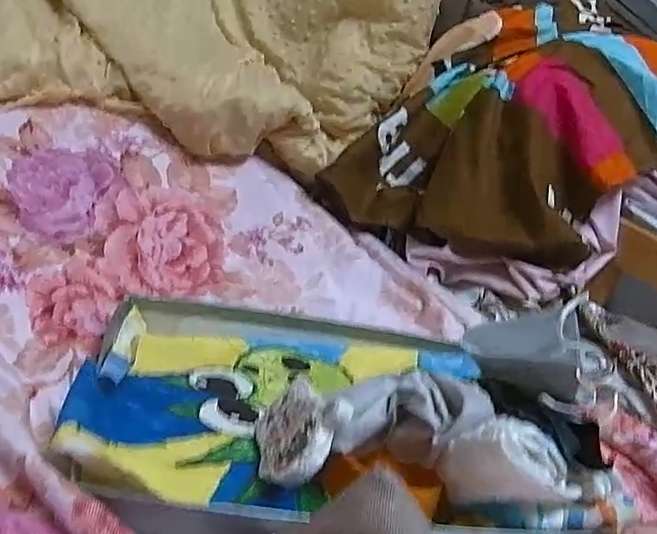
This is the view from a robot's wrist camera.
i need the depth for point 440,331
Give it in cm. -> About 65.4 cm.
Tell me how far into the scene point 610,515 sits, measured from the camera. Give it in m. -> About 0.379 m.
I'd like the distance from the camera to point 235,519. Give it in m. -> About 0.336 m.
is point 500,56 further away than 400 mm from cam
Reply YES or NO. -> YES.
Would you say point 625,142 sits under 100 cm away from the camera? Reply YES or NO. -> YES.
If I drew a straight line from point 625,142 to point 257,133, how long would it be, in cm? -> About 42.0 cm.
